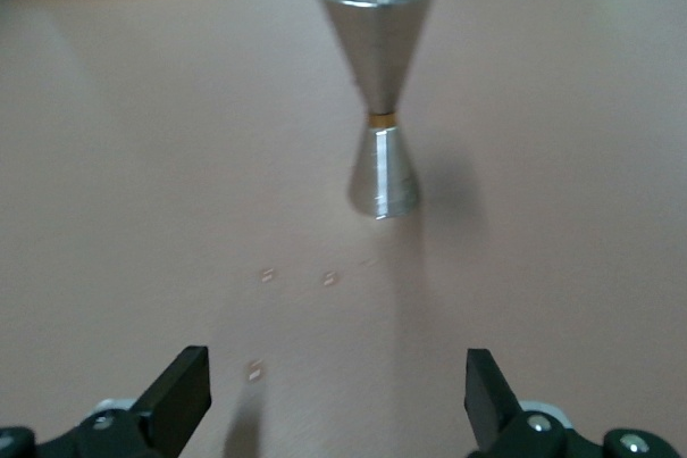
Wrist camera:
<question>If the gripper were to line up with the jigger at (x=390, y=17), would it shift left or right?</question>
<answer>I'd say right.</answer>
